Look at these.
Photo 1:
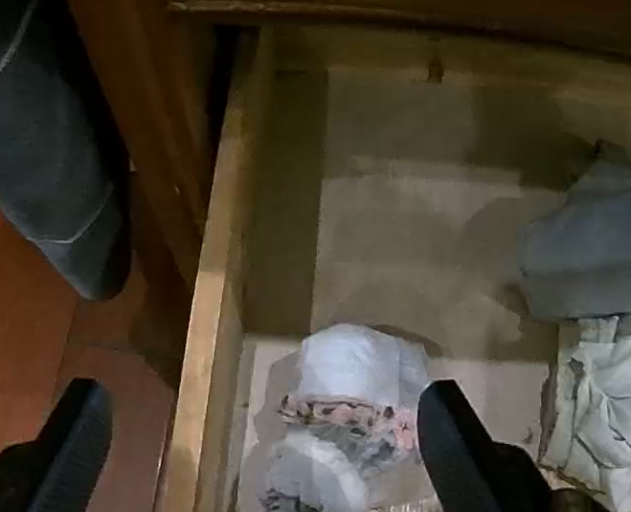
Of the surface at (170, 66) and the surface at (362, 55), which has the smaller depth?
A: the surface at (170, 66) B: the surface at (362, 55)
A
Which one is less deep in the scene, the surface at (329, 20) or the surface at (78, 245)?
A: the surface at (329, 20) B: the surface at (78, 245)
A
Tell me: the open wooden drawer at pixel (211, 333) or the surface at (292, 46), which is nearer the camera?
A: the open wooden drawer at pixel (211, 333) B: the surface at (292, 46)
A
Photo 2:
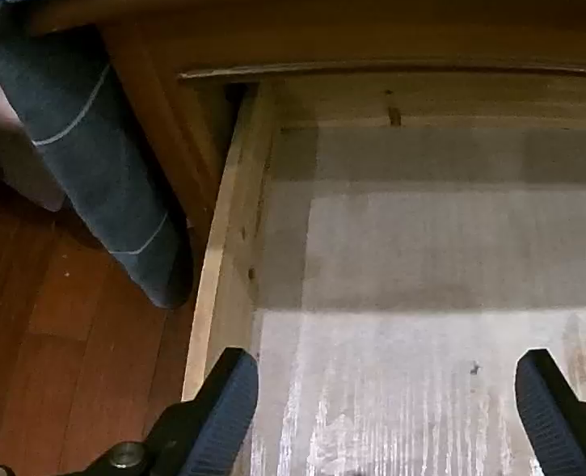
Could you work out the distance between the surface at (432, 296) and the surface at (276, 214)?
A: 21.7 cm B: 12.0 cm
B
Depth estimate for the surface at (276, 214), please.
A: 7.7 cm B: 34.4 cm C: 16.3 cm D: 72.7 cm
B
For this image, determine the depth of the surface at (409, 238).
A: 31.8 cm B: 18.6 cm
A
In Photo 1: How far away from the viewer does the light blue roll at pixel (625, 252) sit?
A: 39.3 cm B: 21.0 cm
B
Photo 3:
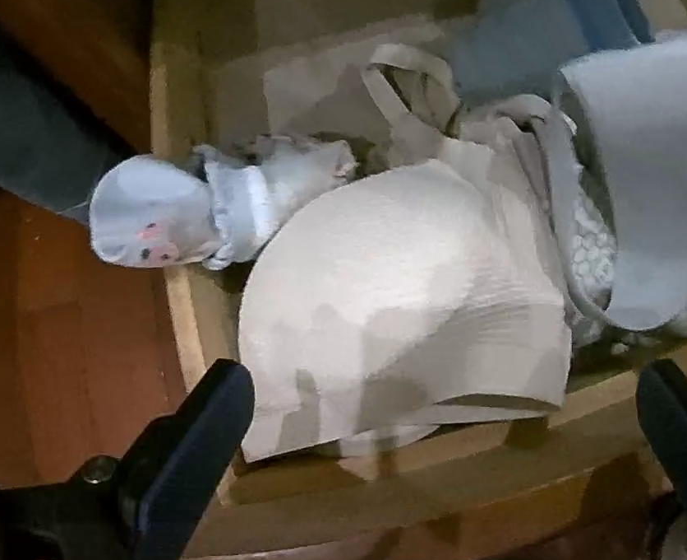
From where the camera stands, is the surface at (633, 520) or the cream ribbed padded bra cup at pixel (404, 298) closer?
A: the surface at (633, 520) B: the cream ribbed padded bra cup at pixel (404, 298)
B
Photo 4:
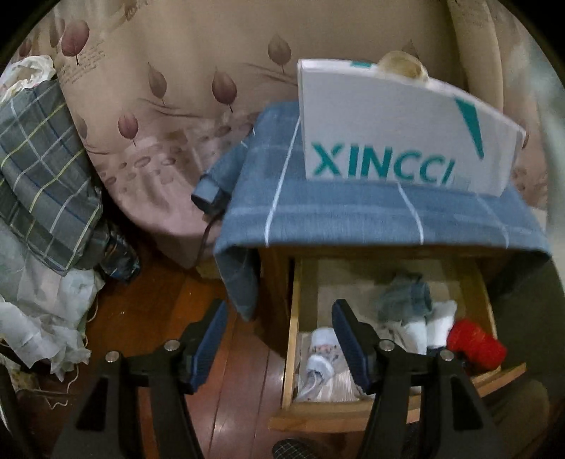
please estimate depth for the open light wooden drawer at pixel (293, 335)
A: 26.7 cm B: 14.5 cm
A
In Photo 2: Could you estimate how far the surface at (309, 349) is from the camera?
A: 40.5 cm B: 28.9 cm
B
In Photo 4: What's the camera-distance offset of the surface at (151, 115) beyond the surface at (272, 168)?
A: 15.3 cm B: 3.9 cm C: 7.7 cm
A
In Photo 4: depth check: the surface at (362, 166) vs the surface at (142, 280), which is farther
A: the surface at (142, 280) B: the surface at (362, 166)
A
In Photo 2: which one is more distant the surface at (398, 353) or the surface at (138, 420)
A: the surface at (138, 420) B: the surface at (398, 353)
A
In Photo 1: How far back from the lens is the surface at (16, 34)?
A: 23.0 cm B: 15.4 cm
B
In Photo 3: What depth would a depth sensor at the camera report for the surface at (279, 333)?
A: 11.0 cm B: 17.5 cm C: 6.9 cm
B
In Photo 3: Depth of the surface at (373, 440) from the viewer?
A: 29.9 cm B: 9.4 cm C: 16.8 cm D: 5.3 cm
C
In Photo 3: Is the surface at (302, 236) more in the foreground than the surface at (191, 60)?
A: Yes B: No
A
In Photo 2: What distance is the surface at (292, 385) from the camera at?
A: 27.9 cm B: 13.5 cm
A
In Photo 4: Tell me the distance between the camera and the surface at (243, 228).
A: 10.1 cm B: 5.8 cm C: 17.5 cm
C
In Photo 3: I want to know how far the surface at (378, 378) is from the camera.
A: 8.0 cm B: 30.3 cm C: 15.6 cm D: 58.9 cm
C
